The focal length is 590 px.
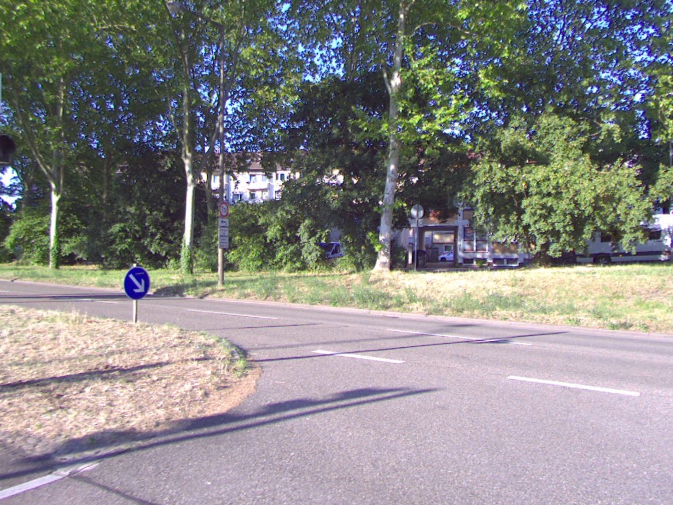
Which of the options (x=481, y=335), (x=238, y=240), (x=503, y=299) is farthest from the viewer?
(x=238, y=240)

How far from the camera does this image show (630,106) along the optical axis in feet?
102

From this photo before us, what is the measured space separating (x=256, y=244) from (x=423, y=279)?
46.0 feet

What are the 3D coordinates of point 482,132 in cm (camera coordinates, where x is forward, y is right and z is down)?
(2397, 575, -459)

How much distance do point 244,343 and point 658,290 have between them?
13.1 meters

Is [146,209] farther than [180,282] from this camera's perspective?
Yes

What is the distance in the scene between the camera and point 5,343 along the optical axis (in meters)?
8.00

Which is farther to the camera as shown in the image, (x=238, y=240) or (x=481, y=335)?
(x=238, y=240)

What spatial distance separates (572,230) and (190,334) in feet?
62.4

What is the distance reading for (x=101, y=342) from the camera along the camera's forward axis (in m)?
8.24

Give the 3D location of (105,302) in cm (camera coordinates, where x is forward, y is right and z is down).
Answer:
(1709, -696, 143)

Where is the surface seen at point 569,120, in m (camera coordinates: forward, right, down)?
(25.59, 9.68, -5.34)

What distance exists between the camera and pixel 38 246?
41.1 m

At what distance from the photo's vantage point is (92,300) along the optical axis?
1746 cm

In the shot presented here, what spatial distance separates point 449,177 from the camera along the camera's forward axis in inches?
1050

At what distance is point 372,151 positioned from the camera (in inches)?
1169

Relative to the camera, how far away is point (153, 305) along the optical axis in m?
16.2

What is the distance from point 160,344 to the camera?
8.14 m

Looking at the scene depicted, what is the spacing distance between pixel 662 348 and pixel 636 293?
6.24 metres

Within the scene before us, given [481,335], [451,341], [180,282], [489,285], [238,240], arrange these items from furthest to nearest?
1. [238,240]
2. [180,282]
3. [489,285]
4. [481,335]
5. [451,341]

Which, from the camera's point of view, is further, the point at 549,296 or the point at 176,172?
the point at 176,172

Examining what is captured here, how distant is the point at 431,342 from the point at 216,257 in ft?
82.4

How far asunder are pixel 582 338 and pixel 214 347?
774cm
